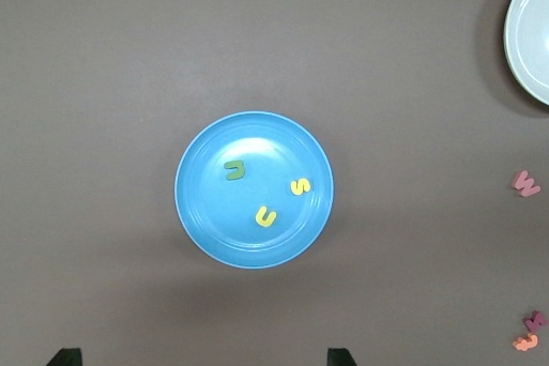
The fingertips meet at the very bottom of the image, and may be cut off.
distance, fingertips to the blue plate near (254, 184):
38.0 centimeters
